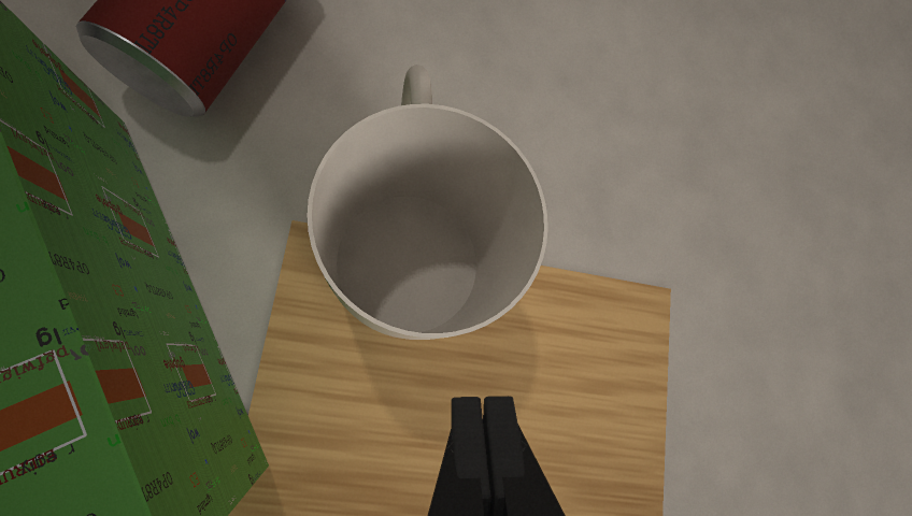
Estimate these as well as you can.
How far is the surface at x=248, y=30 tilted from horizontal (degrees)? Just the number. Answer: 84
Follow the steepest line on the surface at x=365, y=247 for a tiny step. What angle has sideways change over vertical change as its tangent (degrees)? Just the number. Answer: 90
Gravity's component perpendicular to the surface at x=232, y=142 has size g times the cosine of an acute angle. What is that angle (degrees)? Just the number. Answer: 0
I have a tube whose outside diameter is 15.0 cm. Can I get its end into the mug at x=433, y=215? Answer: no
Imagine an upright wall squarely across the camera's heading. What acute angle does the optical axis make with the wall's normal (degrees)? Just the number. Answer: 74
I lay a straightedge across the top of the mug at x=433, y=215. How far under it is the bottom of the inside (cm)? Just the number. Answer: 10.2
